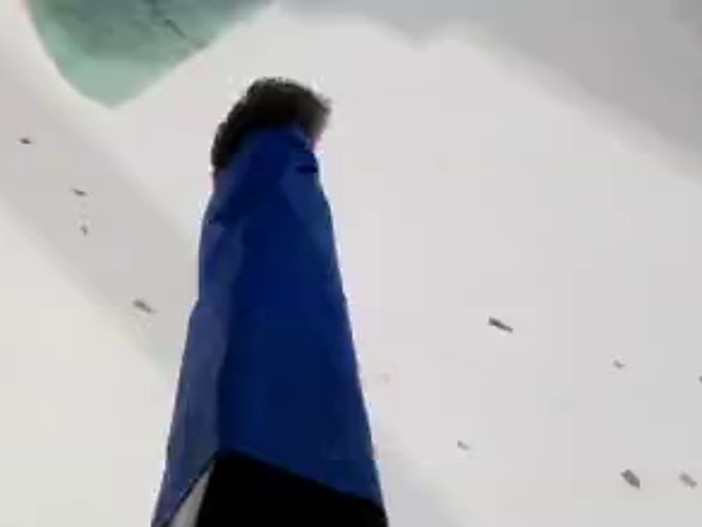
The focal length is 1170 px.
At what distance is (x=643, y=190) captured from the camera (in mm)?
188

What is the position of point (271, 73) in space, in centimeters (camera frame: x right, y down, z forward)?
(-1.4, -3.3, 20.3)

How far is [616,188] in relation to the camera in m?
0.190

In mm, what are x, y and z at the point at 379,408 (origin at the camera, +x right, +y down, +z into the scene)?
(6, 29, 238)

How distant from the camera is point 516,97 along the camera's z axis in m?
0.188

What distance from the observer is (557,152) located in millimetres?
190

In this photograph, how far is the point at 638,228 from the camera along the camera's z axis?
0.192 m

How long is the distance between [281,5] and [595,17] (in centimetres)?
5.1

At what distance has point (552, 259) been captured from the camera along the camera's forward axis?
201 mm

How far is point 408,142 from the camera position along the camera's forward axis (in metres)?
0.200

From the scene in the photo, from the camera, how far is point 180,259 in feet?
0.791

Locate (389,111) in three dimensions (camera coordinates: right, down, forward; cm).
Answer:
(0.6, -2.6, 19.8)

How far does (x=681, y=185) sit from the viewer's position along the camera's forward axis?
186mm
